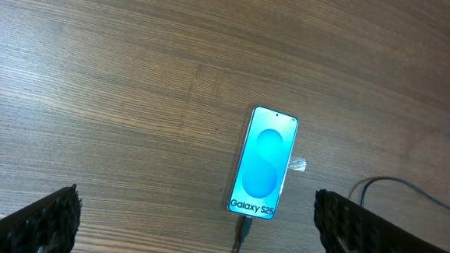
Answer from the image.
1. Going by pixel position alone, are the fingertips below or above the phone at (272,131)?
The fingertips appear below the phone at (272,131) in the photo.
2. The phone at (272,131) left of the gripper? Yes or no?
no
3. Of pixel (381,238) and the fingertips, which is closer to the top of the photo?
The fingertips are nearer the top of the photo than pixel (381,238).
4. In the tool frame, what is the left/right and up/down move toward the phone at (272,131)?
You'd move 9.6 cm to the right and 10.2 cm down.
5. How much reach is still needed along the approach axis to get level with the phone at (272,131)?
That'd be 22.9 cm.
